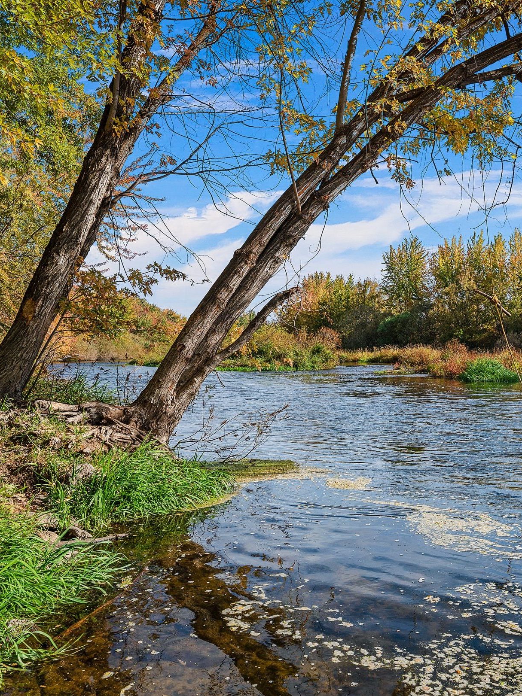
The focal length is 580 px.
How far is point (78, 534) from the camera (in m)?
4.660
